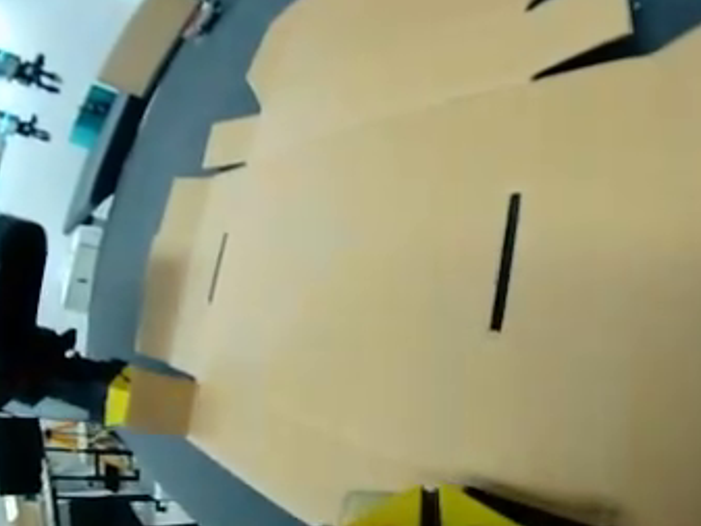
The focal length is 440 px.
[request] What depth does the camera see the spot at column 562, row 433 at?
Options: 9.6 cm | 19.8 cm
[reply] 9.6 cm
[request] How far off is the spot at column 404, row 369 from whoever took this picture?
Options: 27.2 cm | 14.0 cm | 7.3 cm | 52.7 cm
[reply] 14.0 cm
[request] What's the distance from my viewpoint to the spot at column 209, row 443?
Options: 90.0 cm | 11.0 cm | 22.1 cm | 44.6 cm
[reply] 22.1 cm
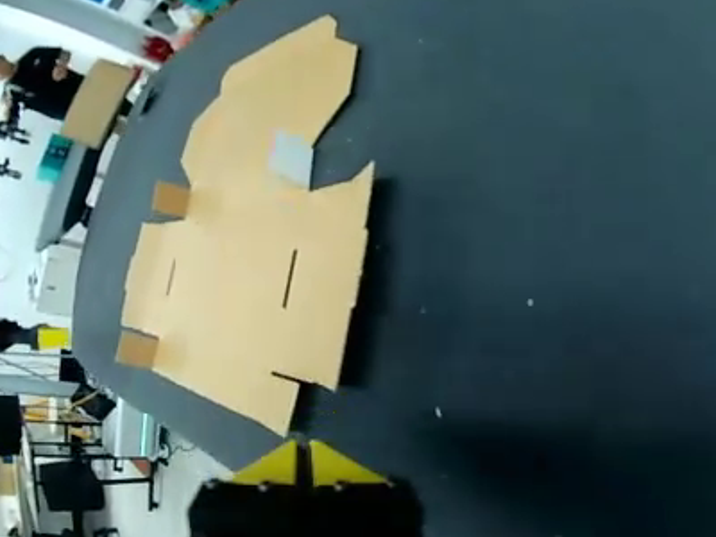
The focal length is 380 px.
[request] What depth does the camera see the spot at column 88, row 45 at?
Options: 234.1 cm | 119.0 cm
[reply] 234.1 cm
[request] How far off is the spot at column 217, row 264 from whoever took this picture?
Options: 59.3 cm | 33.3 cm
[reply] 33.3 cm
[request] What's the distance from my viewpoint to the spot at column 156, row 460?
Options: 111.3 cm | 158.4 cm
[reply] 158.4 cm
